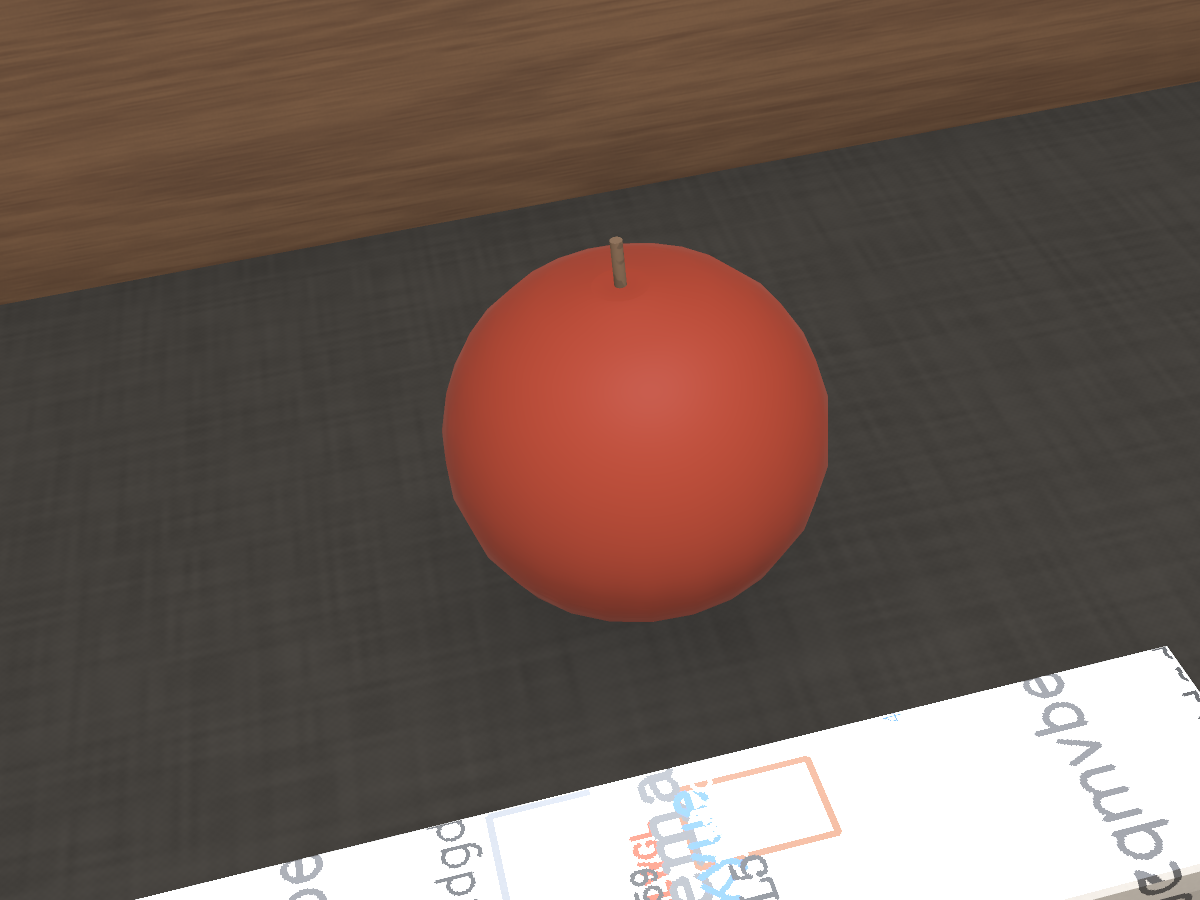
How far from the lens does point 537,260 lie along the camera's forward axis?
1.477 ft

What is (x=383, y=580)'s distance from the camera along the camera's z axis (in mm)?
354

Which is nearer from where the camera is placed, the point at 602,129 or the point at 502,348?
the point at 502,348

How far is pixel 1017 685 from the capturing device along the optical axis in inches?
10.39

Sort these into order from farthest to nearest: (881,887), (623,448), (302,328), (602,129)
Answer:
(602,129), (302,328), (623,448), (881,887)

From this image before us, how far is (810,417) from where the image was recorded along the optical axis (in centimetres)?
30.6

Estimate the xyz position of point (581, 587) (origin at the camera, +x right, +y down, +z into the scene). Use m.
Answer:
(-0.004, 0.027, 0.304)

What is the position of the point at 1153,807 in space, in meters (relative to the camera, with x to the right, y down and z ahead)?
(0.086, 0.056, 0.243)

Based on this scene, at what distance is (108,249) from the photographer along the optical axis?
1.516ft

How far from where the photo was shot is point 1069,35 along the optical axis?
0.481m

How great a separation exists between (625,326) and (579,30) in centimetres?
18.2

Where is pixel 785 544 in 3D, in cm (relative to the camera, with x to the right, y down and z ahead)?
(3.7, 1.9, 31.3)

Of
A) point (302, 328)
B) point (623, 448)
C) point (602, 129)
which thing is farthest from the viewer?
point (602, 129)

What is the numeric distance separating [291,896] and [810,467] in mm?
128

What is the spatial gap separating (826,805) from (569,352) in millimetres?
97

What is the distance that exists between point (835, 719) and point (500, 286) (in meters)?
0.181

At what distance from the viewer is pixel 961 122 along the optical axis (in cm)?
49.3

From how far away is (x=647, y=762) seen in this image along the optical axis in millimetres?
307

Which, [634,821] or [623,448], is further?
[623,448]

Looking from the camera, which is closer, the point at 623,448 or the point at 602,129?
the point at 623,448

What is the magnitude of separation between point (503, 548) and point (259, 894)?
8.7 centimetres

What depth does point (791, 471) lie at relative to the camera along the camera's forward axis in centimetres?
30.1

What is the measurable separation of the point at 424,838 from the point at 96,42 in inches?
10.51
